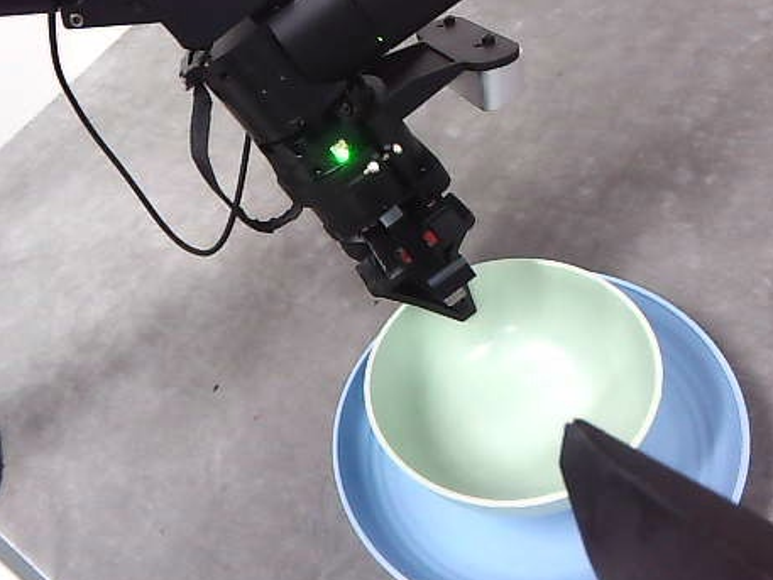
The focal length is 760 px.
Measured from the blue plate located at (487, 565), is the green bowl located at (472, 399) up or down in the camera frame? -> up
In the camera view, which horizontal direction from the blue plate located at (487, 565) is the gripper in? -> left
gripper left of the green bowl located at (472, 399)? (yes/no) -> yes
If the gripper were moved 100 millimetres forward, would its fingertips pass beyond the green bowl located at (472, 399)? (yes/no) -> no
